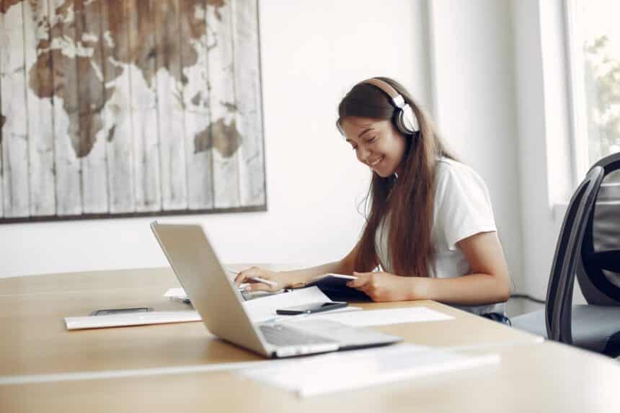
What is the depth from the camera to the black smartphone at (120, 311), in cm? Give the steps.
Opposite edges: (90, 313), (151, 309)
Actual span across the line of sight ≈ 12.9 cm
Span in the image = sqrt((151 - 90)^2 + (313 - 309)^2) = 61 px
Focal length ≈ 790 px
Depth = focal length * actual span / span in the image = 790 * 12.9 / 61 = 167.1 cm
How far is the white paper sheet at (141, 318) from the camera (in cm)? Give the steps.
Opposite edges: (64, 323), (199, 314)
Actual span across the line of sight ≈ 25.1 cm
Span in the image = sqrt((199 - 64)^2 + (323 - 314)^2) = 135 px
Depth = focal length * actual span / span in the image = 790 * 25.1 / 135 = 146.9 cm
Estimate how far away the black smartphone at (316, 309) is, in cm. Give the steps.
Opposite edges: (275, 313), (348, 304)
Actual span across the line of sight ≈ 13.3 cm
Span in the image = sqrt((348 - 275)^2 + (313 - 304)^2) = 74 px
Depth = focal length * actual span / span in the image = 790 * 13.3 / 74 = 142.0 cm
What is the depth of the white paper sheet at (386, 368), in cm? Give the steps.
Opposite edges: (274, 386), (496, 355)
Actual span across the line of sight ≈ 25.7 cm
Span in the image = sqrt((496 - 274)^2 + (386 - 355)^2) = 224 px
Depth = focal length * actual span / span in the image = 790 * 25.7 / 224 = 90.6 cm
